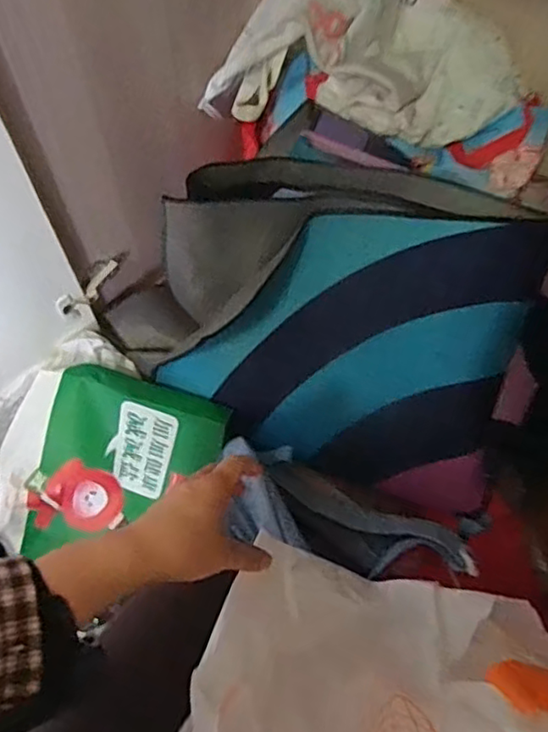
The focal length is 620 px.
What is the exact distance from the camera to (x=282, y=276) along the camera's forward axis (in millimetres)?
815

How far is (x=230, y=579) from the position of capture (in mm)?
493

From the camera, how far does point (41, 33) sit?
24.17 inches

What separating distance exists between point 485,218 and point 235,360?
374 mm

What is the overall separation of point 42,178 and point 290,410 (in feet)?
1.44

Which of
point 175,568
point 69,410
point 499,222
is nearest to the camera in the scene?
point 175,568

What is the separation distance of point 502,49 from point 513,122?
0.10 m

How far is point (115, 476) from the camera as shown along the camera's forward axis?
0.91 metres

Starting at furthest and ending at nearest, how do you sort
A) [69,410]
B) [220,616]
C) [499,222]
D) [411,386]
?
[69,410] → [411,386] → [499,222] → [220,616]

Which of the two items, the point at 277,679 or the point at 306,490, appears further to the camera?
the point at 306,490

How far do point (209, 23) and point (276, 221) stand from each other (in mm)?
279

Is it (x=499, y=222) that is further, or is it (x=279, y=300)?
(x=279, y=300)

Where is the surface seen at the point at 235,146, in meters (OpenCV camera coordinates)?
(-0.058, -0.334, 0.920)

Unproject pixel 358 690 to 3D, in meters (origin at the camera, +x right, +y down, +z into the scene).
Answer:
(0.066, 0.253, 0.500)

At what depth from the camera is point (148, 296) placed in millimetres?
938

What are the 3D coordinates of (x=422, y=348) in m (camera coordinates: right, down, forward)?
(0.190, -0.024, 0.800)

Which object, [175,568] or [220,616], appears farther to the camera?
[220,616]

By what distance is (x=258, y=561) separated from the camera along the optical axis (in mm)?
446

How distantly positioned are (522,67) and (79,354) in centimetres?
76.4

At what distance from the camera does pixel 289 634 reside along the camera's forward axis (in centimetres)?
50.6

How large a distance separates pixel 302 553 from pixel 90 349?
514 millimetres

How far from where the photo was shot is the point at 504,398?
2.588 feet

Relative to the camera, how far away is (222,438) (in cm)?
85.4
